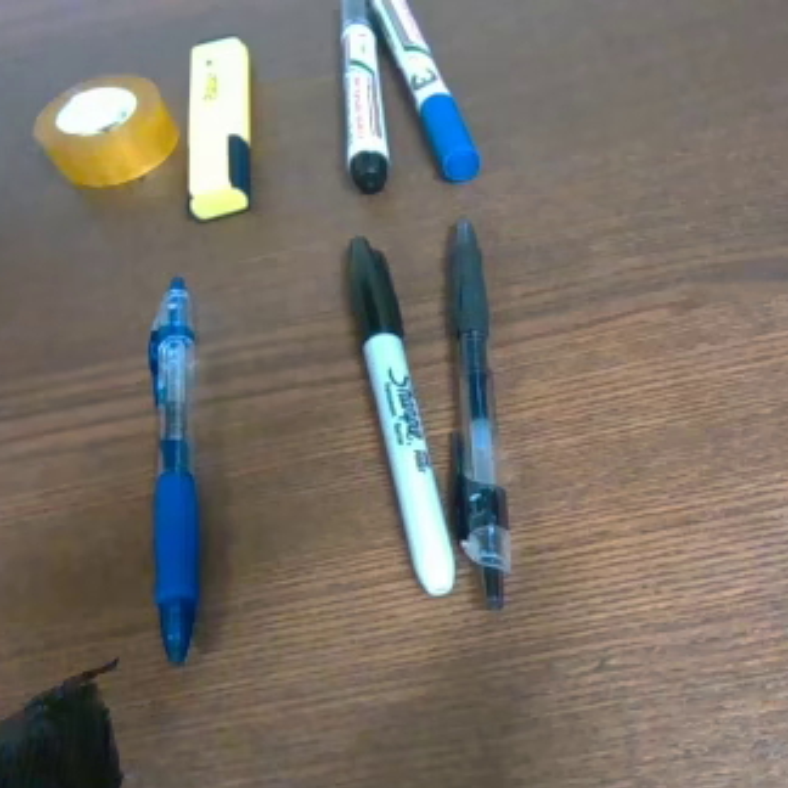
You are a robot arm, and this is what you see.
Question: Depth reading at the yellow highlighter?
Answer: 349mm

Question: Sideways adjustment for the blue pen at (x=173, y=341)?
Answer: left: 112mm

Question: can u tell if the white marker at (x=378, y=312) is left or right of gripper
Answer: left

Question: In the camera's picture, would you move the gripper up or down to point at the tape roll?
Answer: up

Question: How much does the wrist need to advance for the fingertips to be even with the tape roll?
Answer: 272mm

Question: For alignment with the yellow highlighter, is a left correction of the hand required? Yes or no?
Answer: yes

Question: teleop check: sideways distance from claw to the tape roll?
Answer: left: 165mm

